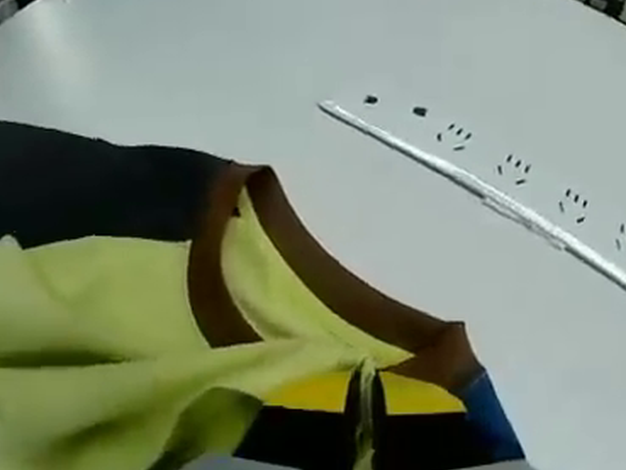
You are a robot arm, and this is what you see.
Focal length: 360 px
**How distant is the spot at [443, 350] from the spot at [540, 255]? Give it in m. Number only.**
0.079

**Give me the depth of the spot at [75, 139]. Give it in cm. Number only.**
23.5

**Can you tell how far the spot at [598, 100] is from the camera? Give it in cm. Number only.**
23.3

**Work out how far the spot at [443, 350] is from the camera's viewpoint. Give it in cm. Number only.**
12.6

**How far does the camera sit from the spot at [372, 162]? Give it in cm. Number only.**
20.0

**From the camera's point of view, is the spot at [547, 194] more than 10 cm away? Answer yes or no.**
yes

